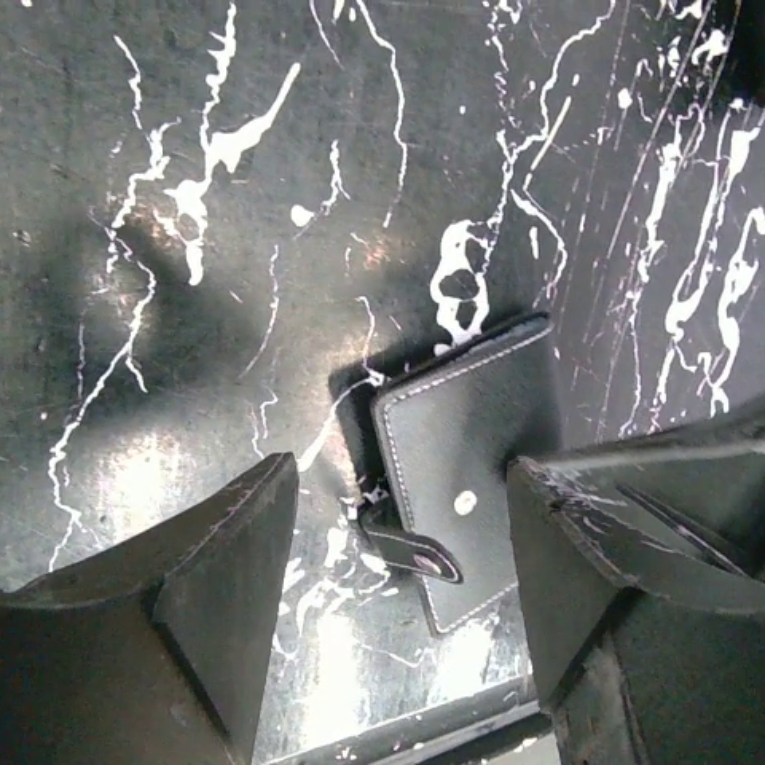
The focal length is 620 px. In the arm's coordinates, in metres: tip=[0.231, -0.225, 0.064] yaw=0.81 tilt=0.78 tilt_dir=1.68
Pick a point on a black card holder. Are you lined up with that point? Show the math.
Black card holder: at (474, 410)
Where the gripper would land if it went straight down: (304, 404)
Error right in the picture ≈ 0.055 m
Error up in the picture ≈ -0.007 m
Picture right, in the arm's axes = (cos(yaw), sin(yaw)) = (cos(0.81), sin(0.81)) = (0.689, 0.724)
Picture up, in the arm's axes = (-sin(yaw), cos(yaw)) = (-0.724, 0.689)
Move = error right * picture right + error up * picture up = 0.055 * (0.689, 0.724) + (-0.007) * (-0.724, 0.689) = (0.043, 0.035) m
Goal = tip + move = (0.231, -0.225) + (0.043, 0.035) = (0.274, -0.190) m
Length of the move = sqrt(0.043^2 + 0.035^2) = 0.055 m
Lined up (within 0.02 m)? 0.055 >= 0.02, so no
